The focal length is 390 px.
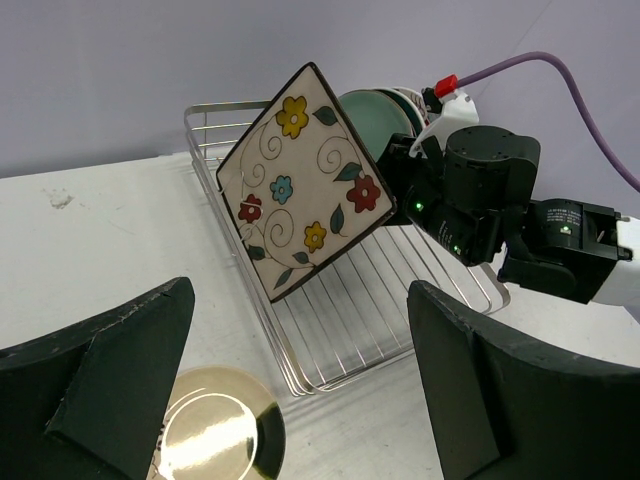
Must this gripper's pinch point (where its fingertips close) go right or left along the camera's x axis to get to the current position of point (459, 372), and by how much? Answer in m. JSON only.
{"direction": "right", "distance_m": 0.042}

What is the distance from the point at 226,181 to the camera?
535mm

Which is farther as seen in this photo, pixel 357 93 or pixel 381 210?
pixel 357 93

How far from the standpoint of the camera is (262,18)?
1.661ft

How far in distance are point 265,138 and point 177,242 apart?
7.15 inches

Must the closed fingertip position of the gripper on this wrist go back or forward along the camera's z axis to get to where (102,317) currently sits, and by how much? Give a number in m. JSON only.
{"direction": "back", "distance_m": 0.046}

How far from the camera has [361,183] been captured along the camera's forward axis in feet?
1.315

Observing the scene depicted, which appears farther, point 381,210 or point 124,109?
point 124,109

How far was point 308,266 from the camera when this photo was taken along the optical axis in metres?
0.444

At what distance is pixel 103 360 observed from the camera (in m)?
0.089

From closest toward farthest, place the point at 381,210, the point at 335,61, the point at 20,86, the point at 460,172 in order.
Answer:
the point at 460,172 → the point at 381,210 → the point at 20,86 → the point at 335,61

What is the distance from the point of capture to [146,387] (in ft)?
0.365

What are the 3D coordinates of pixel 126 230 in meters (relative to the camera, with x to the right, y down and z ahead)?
(-0.244, -0.017, 0.511)

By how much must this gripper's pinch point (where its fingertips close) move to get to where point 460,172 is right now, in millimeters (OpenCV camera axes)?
(125, -74, 167)

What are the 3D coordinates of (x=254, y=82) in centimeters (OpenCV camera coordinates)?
(-8.7, -24.2, 58.8)

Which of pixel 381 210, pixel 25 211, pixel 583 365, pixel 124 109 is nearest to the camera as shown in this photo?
pixel 583 365

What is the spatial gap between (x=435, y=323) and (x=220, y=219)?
452 mm

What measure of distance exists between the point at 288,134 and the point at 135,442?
402 mm

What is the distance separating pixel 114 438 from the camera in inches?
3.70

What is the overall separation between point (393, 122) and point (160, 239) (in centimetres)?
34.1

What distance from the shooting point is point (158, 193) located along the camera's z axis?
1.833 ft

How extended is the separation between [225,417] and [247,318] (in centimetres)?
11.9

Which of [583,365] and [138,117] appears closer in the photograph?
[583,365]

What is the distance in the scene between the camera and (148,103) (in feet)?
1.738

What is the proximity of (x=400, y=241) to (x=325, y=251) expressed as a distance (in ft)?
0.842

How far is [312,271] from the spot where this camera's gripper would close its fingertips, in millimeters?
290

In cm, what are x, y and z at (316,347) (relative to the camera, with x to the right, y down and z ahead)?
(0.5, 13.2, 50.1)
